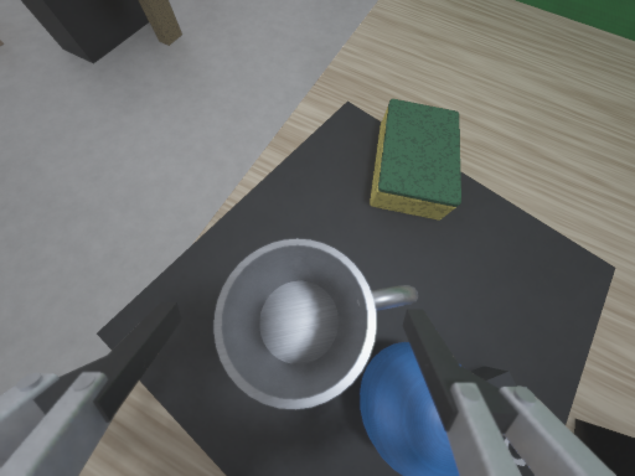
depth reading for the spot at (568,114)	28 cm.
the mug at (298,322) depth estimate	18 cm.
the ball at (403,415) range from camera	11 cm.
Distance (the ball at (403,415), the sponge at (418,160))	18 cm.
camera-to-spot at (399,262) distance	21 cm.
